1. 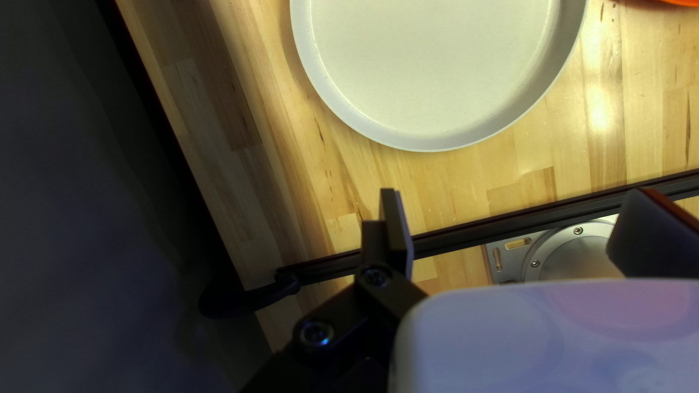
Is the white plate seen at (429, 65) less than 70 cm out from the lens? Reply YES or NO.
YES
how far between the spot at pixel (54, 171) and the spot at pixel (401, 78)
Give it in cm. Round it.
33 cm
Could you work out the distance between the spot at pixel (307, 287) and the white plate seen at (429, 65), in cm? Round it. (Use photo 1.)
27 cm
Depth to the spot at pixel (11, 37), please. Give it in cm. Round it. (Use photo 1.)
36 cm
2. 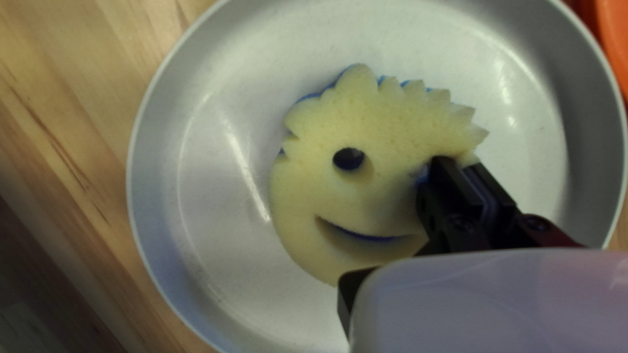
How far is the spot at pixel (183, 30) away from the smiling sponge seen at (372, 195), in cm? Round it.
12 cm
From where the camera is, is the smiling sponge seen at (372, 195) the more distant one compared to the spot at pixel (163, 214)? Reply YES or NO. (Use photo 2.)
NO
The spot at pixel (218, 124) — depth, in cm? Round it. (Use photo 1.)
39 cm
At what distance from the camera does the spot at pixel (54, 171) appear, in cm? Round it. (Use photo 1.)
36 cm
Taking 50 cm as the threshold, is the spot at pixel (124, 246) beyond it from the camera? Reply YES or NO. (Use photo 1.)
NO
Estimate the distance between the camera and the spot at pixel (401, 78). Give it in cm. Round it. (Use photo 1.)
36 cm
